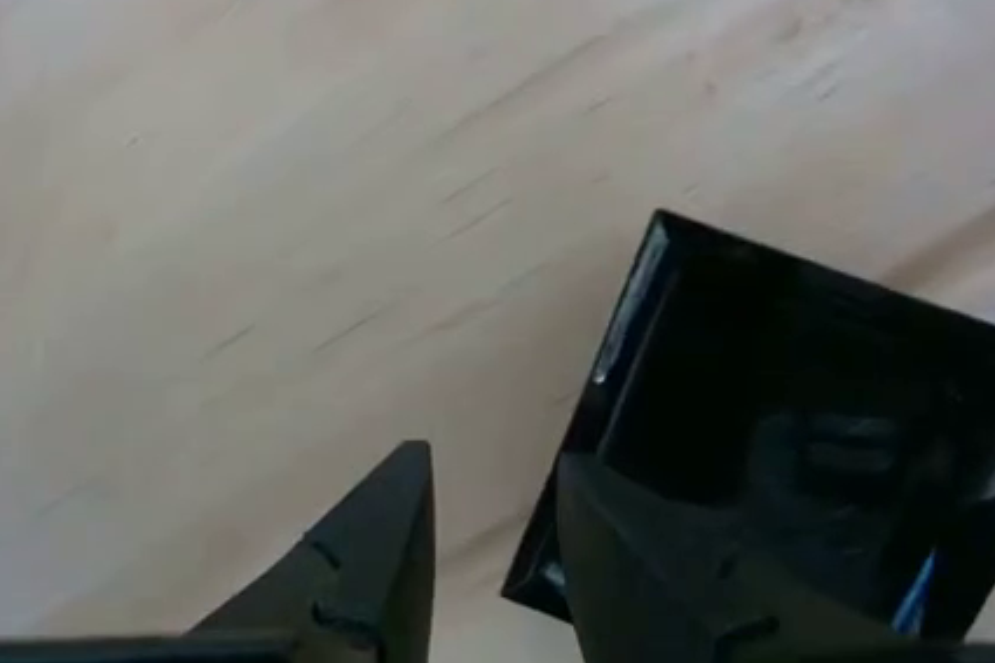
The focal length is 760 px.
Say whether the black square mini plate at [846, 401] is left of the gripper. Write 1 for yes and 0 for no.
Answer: 0
